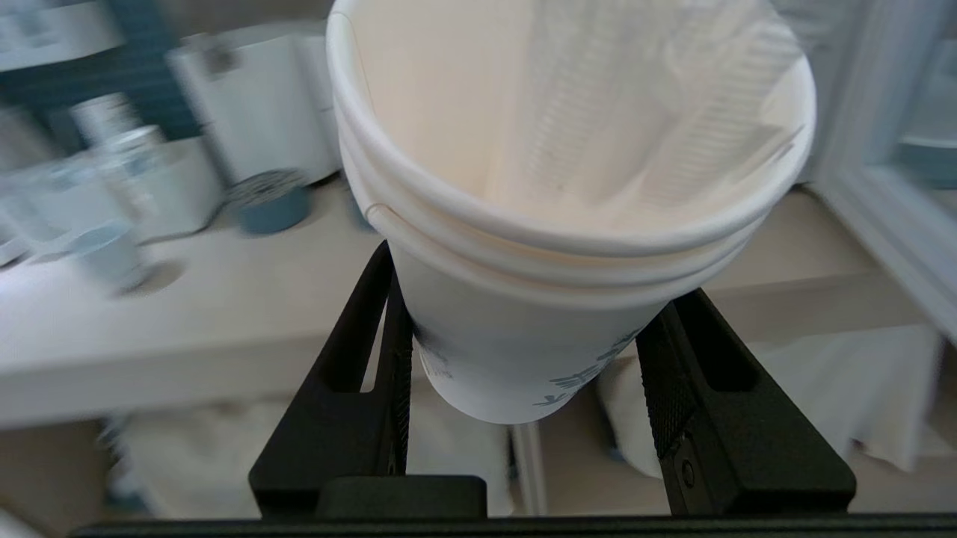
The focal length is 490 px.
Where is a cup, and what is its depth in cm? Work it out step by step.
Location: (105, 249)
Opposite edges: (95, 228), (123, 292)
Apparent size = sqrt((123 - 95)^2 + (292 - 228)^2) = 70 px
True size ≈ 9.2 cm
Distance = focal length * true size / apparent size = 490 * 9.2 / 70 = 64.4 cm
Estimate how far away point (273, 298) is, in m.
0.596
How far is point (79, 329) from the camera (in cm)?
59.7
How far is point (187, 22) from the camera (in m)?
0.689
